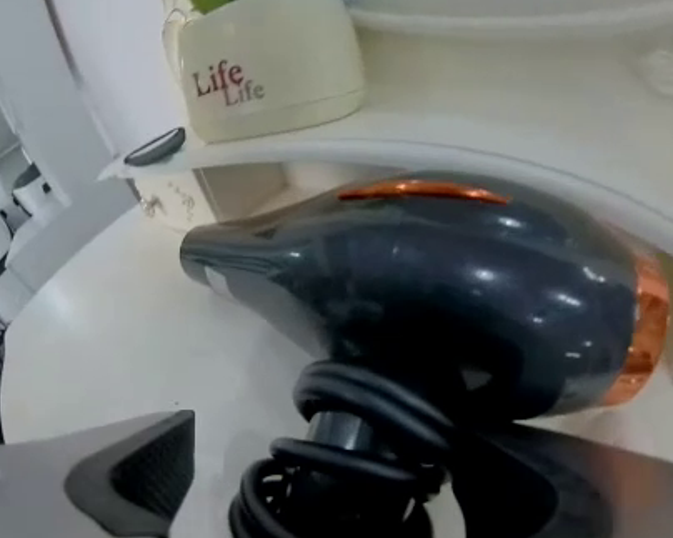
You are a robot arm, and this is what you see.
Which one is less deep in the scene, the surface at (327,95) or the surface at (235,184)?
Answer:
the surface at (327,95)
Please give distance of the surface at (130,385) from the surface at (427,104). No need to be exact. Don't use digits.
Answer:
thirty centimetres
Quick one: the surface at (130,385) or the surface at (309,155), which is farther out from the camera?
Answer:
the surface at (130,385)
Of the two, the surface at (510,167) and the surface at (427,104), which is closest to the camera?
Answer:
the surface at (510,167)
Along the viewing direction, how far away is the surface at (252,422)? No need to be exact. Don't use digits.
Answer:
thirteen centimetres
